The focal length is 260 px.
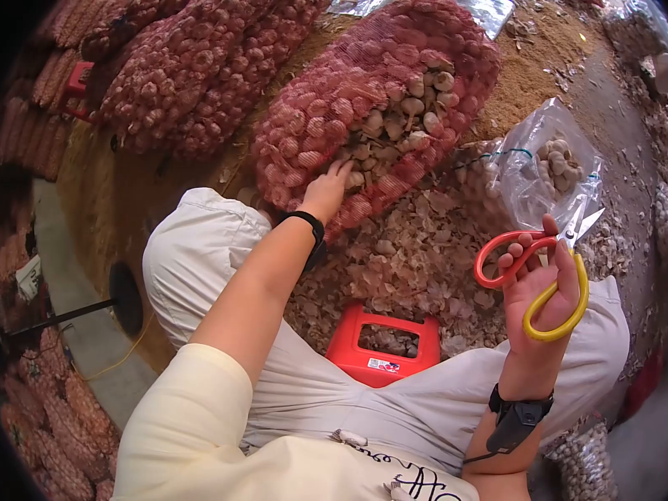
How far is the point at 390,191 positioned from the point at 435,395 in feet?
1.398

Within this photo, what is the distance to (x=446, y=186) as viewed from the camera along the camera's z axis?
0.640 m

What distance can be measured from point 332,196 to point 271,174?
0.183 meters

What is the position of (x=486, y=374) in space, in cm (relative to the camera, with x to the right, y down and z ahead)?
(21.5, 17.8, 28.9)

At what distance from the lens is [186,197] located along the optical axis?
1.598ft

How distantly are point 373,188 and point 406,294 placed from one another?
0.308 m

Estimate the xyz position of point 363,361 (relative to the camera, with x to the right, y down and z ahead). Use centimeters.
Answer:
(5.4, 21.3, 46.0)

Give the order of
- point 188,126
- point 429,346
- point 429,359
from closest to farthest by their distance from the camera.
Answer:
point 429,359
point 429,346
point 188,126

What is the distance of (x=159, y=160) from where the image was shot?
2.488 ft

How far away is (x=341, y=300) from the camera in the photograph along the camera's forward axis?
76.2 cm

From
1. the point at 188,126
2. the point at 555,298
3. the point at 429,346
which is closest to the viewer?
the point at 555,298

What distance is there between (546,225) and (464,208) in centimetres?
45.5

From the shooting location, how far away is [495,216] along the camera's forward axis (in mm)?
510

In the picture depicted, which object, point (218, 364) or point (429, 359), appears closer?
point (218, 364)

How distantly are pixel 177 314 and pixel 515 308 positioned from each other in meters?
0.442

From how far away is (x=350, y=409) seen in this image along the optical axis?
0.320 m

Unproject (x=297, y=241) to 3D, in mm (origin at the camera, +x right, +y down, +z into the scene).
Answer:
(-54, -14, 381)

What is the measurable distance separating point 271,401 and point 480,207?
1.950 ft

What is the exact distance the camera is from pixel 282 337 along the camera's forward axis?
1.365 feet

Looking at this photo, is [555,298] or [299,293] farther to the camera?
[299,293]

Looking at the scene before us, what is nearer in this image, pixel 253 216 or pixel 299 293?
pixel 253 216

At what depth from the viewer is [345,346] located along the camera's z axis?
0.516m

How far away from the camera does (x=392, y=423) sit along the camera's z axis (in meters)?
0.292
